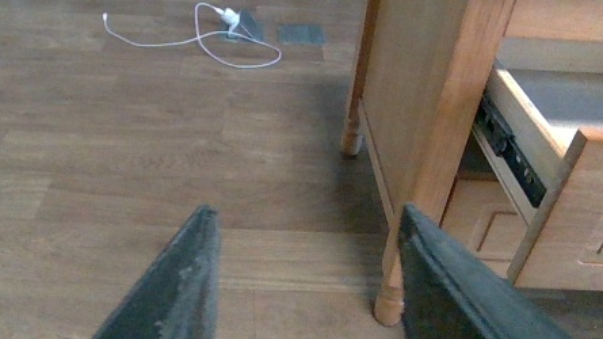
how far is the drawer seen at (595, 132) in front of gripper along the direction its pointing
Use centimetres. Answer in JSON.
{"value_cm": 21.3}
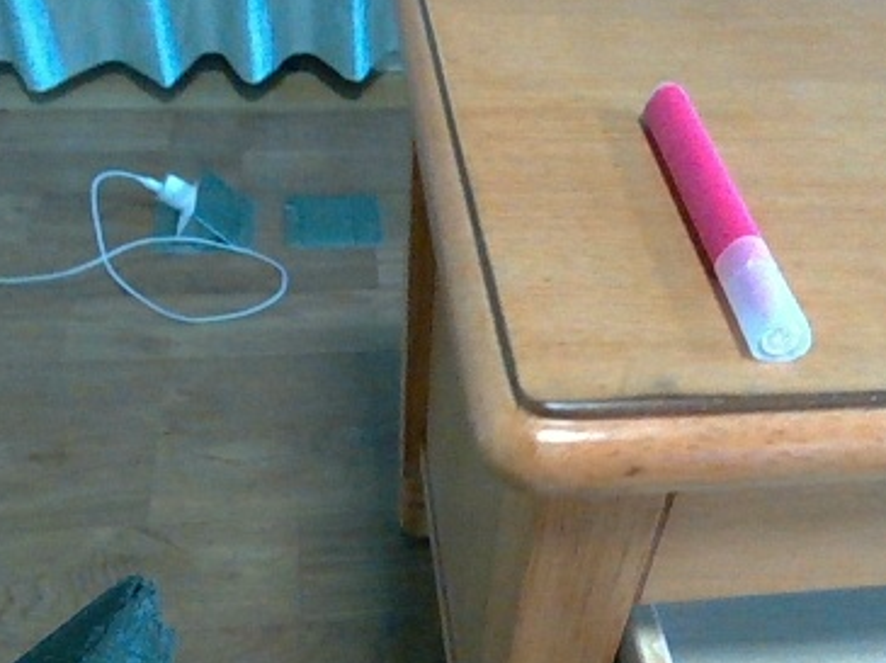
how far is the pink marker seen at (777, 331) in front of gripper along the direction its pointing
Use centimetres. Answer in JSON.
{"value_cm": 15.9}
